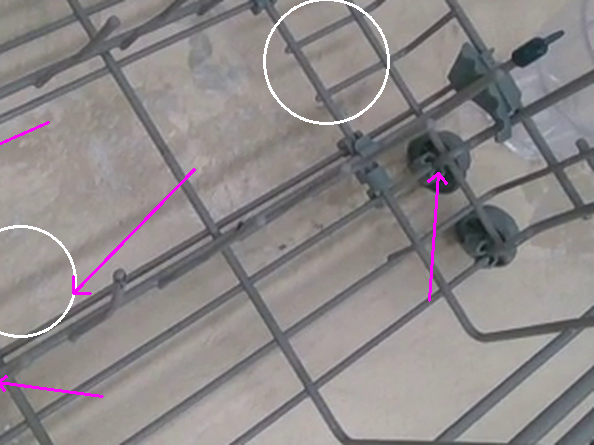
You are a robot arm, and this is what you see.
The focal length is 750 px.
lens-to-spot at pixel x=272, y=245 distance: 38.0 cm
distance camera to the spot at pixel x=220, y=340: 35.7 cm
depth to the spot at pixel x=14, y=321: 31.9 cm
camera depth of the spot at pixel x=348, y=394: 37.7 cm
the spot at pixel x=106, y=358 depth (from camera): 33.1 cm
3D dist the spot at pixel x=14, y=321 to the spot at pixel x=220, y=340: 9.7 cm
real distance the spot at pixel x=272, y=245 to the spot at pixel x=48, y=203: 11.3 cm
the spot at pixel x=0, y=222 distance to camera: 32.7 cm
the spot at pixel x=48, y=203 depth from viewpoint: 33.9 cm
